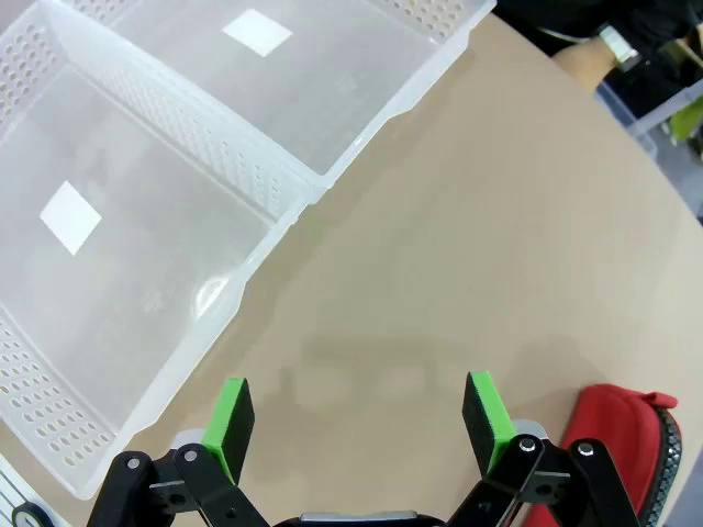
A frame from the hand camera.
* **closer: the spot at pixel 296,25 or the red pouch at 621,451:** the red pouch at 621,451
